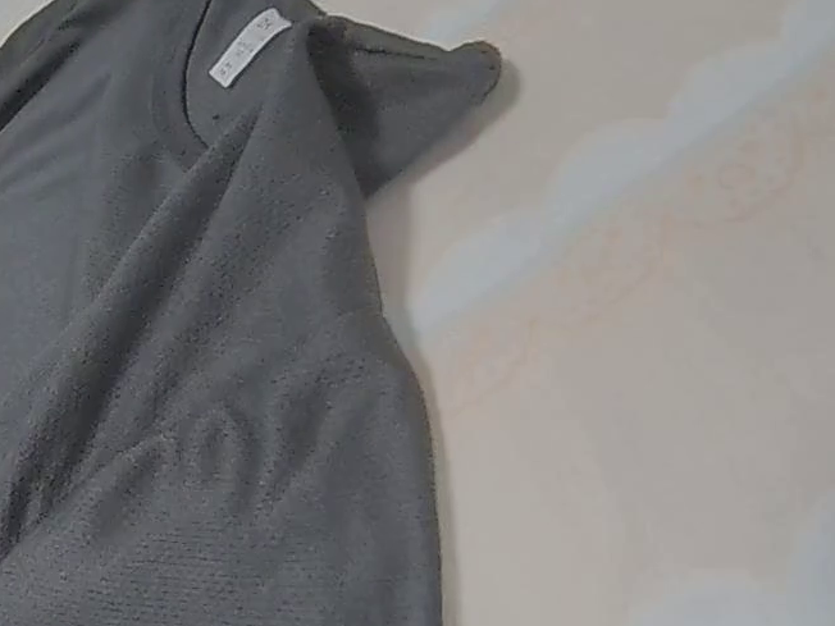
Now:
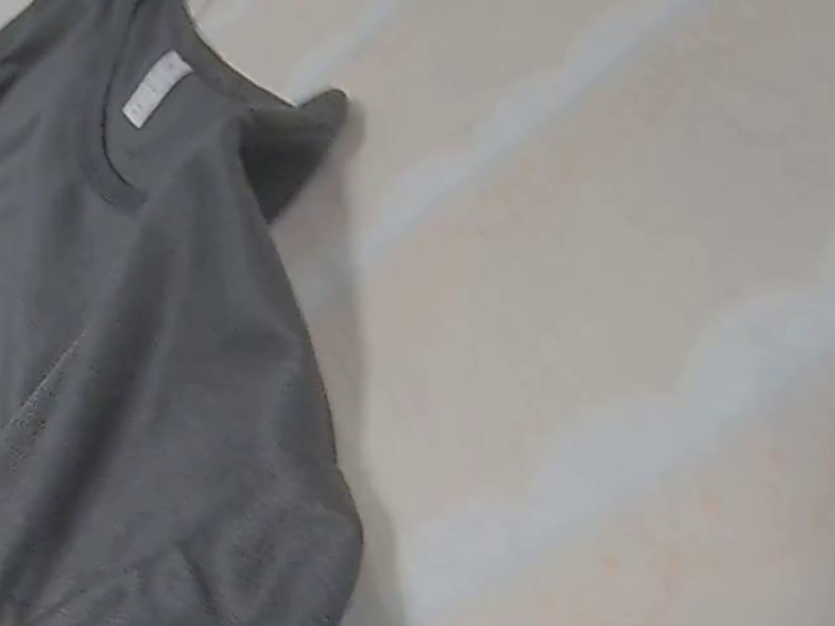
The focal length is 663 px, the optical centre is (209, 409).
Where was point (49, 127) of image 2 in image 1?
[117, 86]
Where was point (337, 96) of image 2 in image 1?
[485, 50]
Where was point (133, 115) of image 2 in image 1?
[220, 76]
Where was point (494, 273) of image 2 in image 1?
[721, 275]
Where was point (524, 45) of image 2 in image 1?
[723, 9]
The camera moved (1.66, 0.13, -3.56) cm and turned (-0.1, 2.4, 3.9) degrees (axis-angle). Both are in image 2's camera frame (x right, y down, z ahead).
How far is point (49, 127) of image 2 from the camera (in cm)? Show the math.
In image 1: (117, 86)
Lens distortion: too large to triangulate
Depth: about 28.4 cm
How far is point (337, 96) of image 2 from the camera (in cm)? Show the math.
In image 1: (485, 50)
Lens distortion: too large to triangulate
Depth: about 17.3 cm
